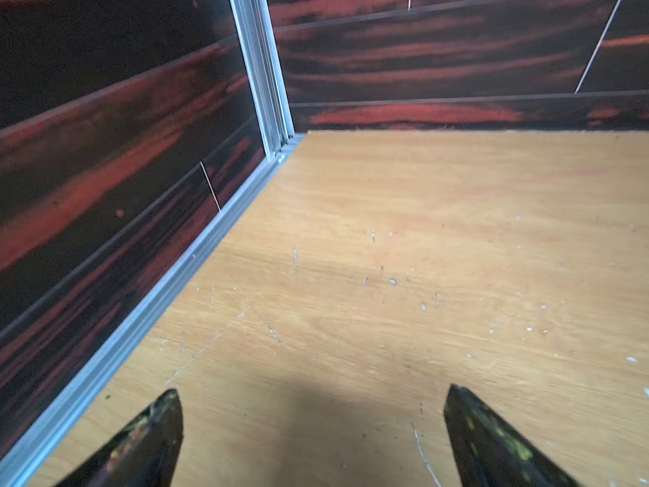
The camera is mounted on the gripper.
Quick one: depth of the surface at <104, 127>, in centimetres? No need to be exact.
27 cm.

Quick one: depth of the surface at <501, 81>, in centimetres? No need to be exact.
40 cm.

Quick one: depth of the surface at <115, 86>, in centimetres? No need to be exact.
28 cm.

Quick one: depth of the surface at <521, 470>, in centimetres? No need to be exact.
7 cm.

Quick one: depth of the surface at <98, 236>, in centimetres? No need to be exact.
28 cm.

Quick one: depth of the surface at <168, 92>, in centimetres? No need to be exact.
33 cm.

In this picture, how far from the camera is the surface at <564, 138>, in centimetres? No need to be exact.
38 cm.

